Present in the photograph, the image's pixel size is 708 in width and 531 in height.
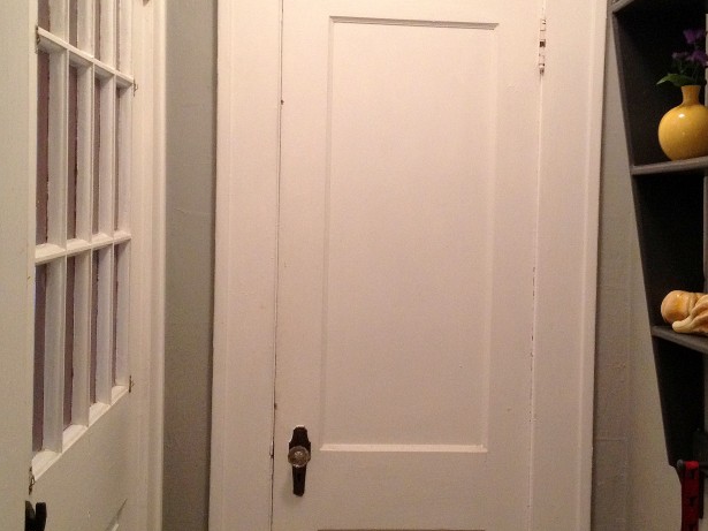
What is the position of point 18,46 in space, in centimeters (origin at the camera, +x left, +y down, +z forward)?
(31, -20, 72)

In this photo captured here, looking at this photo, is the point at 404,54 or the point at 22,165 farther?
the point at 404,54

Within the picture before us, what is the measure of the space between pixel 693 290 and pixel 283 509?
3.18ft

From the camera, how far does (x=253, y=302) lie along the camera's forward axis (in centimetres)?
165

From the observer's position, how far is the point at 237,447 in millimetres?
1667

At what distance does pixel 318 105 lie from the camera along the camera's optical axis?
64.1 inches

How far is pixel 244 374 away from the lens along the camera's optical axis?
5.45 feet

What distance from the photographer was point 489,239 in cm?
164

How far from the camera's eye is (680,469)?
4.19 ft

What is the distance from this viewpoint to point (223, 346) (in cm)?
165

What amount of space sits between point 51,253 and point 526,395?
103 cm

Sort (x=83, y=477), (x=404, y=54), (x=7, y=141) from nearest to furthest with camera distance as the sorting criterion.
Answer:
(x=7, y=141) → (x=83, y=477) → (x=404, y=54)

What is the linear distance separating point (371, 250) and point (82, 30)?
722 mm

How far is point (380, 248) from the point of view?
65.1 inches

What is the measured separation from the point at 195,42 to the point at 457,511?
1.17 m

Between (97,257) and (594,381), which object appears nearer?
(97,257)

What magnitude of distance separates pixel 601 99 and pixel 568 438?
741mm

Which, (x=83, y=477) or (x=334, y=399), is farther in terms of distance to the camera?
(x=334, y=399)

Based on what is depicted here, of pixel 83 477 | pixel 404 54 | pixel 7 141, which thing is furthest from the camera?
pixel 404 54

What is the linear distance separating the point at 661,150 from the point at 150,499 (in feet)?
3.98

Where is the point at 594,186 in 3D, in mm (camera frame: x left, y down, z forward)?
(-520, -172, 1609)

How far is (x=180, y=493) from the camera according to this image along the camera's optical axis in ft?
5.55

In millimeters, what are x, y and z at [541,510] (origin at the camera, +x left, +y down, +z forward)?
(-412, 536, 1660)
